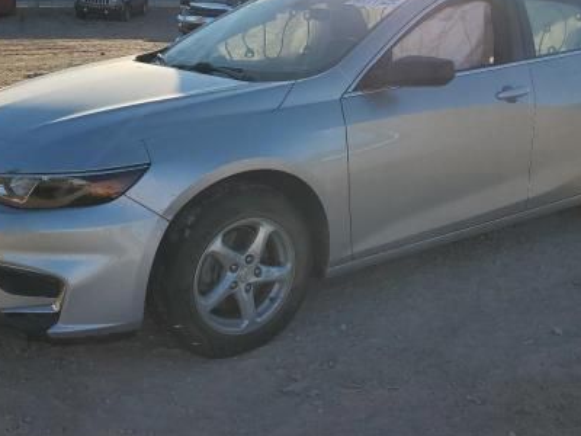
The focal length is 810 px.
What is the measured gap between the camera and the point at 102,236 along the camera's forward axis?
3.06 meters

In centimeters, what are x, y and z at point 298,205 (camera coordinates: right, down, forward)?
(4, -6, 363)

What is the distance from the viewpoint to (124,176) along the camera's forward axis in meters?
3.11

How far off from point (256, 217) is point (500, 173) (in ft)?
5.09

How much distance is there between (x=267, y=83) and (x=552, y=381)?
5.78ft

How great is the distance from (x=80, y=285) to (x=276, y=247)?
89 centimetres

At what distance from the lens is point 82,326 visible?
10.2 ft

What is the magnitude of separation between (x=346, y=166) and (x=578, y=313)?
55.9 inches

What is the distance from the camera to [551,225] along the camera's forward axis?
17.4 ft

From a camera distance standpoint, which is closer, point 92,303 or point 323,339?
point 92,303

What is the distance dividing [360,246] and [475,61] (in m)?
1.21

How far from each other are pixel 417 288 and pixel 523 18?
1606 mm

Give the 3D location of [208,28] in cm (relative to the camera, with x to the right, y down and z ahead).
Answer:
(-49, -112, 478)

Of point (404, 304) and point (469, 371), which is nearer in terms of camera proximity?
point (469, 371)

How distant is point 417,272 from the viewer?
14.8ft

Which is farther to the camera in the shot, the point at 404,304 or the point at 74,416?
the point at 404,304

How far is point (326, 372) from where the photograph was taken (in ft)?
11.3

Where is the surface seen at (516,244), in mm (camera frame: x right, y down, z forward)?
(1377, 163, 4951)

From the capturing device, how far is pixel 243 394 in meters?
3.26

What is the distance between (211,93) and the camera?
353cm

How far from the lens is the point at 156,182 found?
313 cm
